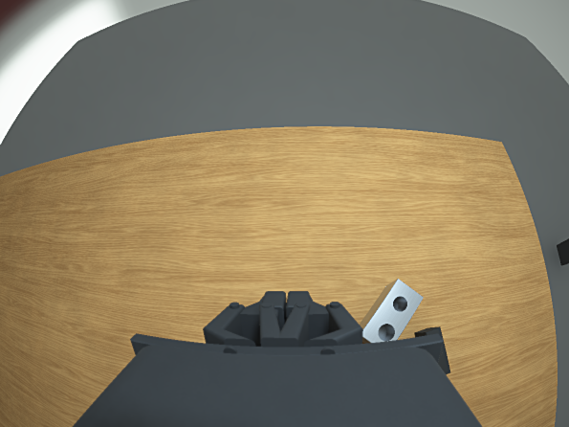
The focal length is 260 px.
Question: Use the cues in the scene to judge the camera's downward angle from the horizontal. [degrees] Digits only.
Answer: 64

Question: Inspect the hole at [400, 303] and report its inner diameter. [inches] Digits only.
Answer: 0.8

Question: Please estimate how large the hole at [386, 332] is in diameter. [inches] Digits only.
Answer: 0.8

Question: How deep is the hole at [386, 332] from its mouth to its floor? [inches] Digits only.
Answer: 1.3

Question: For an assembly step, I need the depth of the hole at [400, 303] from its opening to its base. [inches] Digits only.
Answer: 1.3

